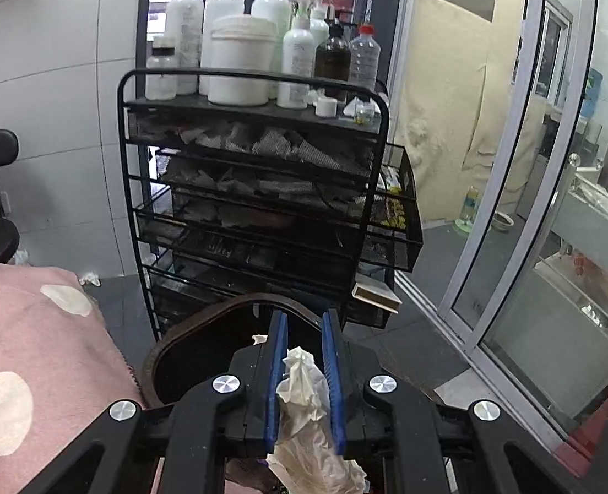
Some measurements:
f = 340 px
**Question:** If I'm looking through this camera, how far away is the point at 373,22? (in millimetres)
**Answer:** It's about 1191 millimetres away.

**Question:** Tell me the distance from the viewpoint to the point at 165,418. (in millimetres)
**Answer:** Close to 70 millimetres.

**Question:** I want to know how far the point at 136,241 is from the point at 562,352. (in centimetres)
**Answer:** Looks like 125.9 centimetres.

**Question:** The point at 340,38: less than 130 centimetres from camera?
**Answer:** yes

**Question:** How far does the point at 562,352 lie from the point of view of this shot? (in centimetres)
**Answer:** That's 82.4 centimetres.

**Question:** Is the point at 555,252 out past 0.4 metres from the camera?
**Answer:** yes

